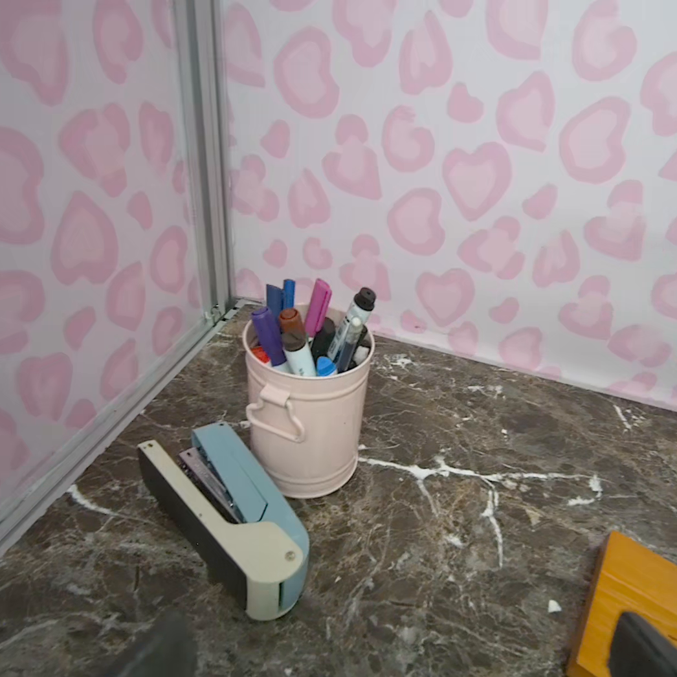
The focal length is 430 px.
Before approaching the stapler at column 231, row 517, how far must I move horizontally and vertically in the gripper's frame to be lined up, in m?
Move the gripper 0.112 metres left and 0.122 metres down.
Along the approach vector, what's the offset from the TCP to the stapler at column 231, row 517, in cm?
Something like 17.2 centimetres.
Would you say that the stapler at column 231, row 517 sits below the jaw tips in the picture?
No.
